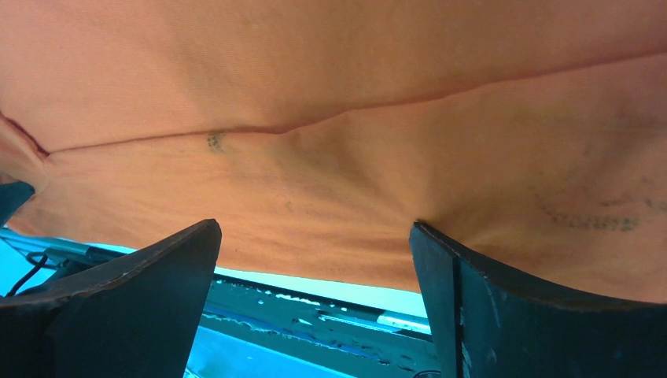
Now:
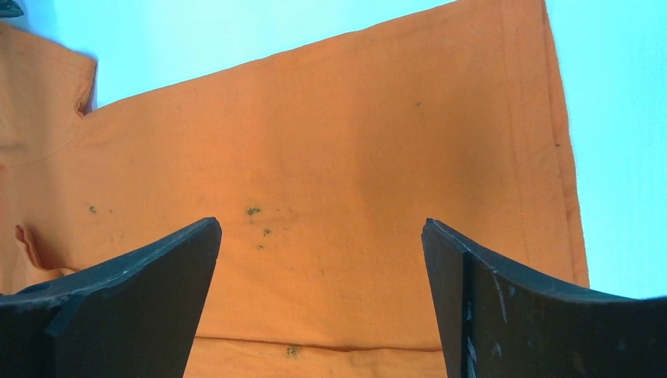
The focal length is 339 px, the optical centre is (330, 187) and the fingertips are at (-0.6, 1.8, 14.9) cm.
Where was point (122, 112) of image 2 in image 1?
out of view
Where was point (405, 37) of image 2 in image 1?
out of view
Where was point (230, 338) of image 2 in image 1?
[141, 137]
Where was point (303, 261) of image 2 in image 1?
out of view
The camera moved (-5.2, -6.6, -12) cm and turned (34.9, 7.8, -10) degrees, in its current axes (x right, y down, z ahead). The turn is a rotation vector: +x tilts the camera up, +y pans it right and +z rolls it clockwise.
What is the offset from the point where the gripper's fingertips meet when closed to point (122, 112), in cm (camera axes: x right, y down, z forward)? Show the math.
Match in image 1: out of view, so can't triangulate
Estimated depth ≈ 30.7 cm
Right of the camera ≈ -19.1 cm
Down from the camera ≈ -6.9 cm
From the fingertips = (right, down, depth) - fingertips = (-19.1, -6.9, 30.7) - (-0.6, 1.8, 14.9) = (-18.5, -8.7, 15.8) cm
Between the fingers? no
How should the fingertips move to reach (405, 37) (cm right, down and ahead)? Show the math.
Match in image 1: out of view, so can't triangulate
Estimated depth ≈ 21.6 cm
Right of the camera = (x - centre x) * depth / focal length = (405 - 330) * 21.6 / 339 = 4.8 cm
Down from the camera = (y - centre y) * depth / focal length = (37 - 187) * 21.6 / 339 = -9.6 cm
From the fingertips = (right, down, depth) - fingertips = (4.8, -9.6, 21.6) - (-0.6, 1.8, 14.9) = (5.4, -11.4, 6.7) cm
Between the fingers? no
